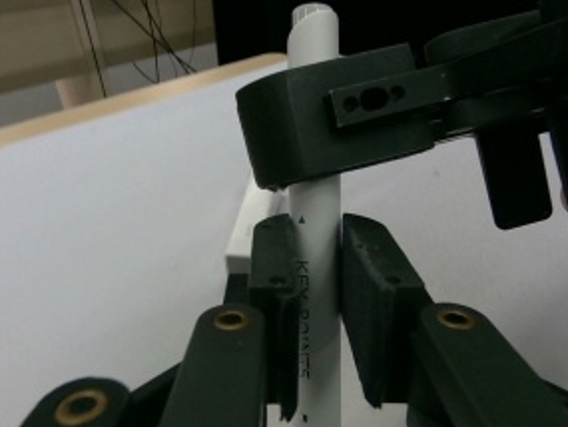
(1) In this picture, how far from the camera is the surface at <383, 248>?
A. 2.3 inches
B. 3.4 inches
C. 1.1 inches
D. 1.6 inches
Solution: B.
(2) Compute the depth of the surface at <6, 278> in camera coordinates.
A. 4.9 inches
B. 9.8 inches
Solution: B.
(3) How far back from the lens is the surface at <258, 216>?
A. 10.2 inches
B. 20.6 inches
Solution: A.
